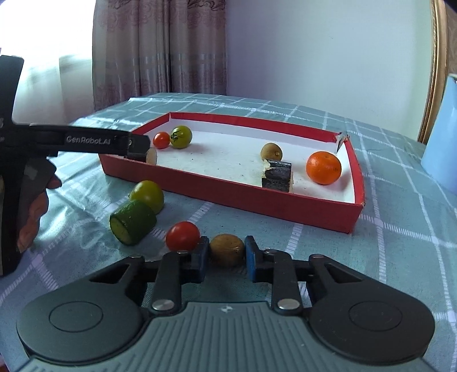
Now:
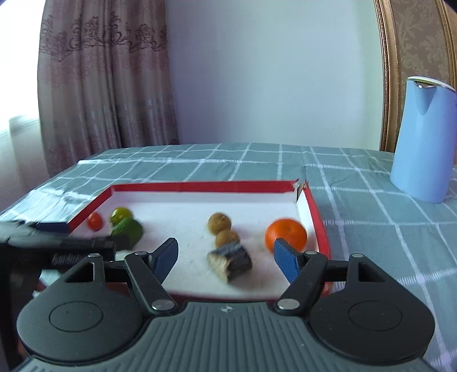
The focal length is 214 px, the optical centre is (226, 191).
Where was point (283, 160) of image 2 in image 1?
[327, 123]
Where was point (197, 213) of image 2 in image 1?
[248, 143]
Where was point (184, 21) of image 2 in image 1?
out of view
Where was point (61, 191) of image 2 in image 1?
[112, 119]
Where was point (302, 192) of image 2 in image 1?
[343, 144]
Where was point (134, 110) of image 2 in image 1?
[187, 61]
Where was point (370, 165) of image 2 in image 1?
[405, 147]
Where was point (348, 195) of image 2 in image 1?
[381, 161]
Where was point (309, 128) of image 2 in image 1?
[353, 107]
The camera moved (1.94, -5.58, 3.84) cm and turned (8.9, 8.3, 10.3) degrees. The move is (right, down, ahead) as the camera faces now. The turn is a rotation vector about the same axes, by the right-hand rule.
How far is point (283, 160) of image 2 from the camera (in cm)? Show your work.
Same point in image 1: (327, 123)
Lens distortion: too large to triangulate
Estimated depth ≈ 49.0 cm
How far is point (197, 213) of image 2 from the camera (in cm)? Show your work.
Same point in image 1: (248, 143)
Lens distortion: small
Without the rotation = (248, 143) rotated by (-8.9, -8.3, -10.3) degrees = (211, 177)
Disparity in y = 177 - 213 = -36 px
Pixels from centre = 177 - 191 = -14 px
Depth = (focal length · move down - pixels from centre · move ahead) / disparity = (214 · (-5.58) - (-14) · 3.84) / (-36) = (-1194.12 - (-53.76)) / (-36) = -1140.36 / (-36) = 31.7 cm
